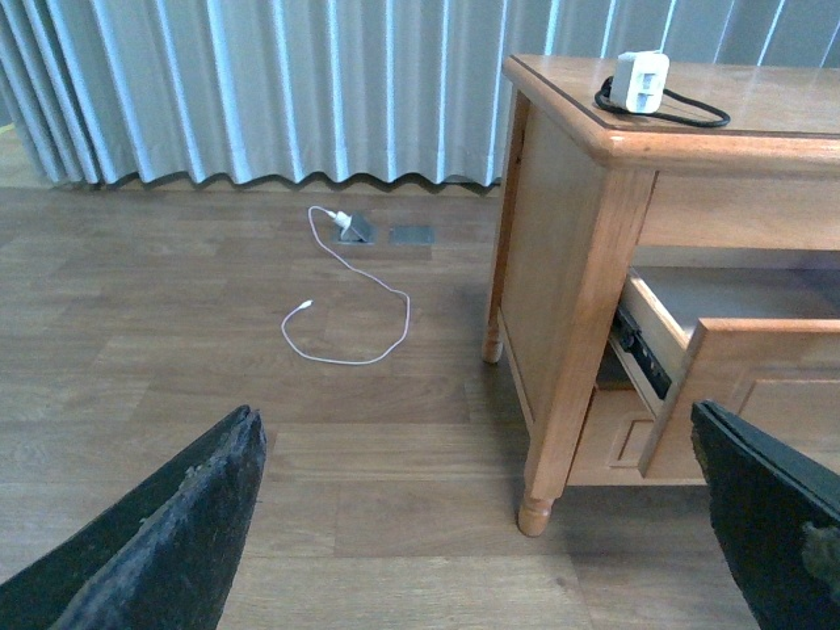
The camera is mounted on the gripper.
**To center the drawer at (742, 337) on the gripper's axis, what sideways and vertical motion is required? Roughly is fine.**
Right 20 cm, down 11 cm.

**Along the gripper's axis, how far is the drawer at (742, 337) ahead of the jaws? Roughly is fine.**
20 cm.

